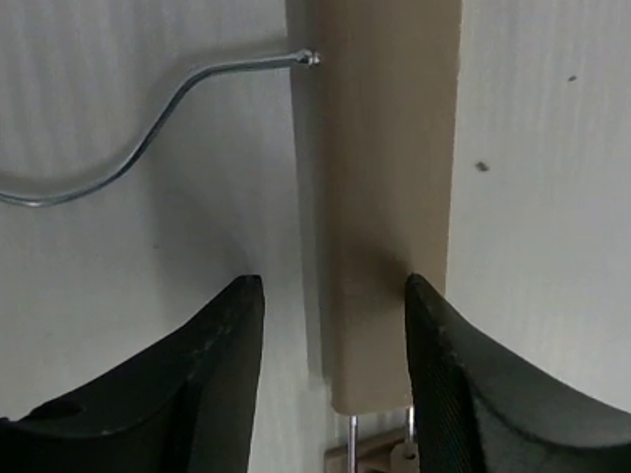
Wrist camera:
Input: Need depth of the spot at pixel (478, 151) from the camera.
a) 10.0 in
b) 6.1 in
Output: b
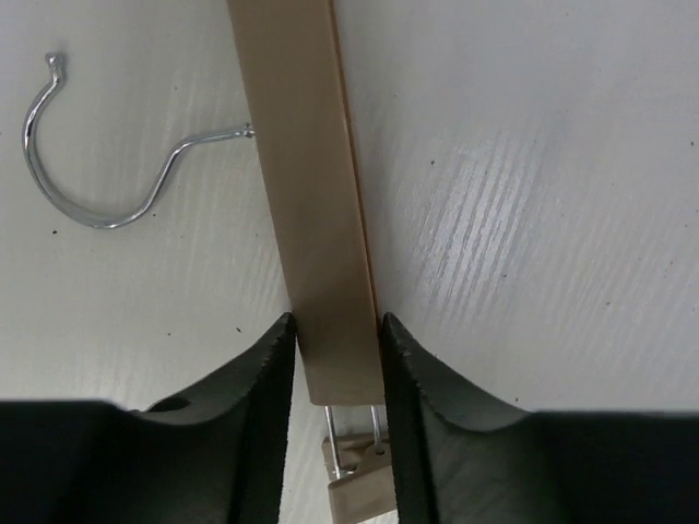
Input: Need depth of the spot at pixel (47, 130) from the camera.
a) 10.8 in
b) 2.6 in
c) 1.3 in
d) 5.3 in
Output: d
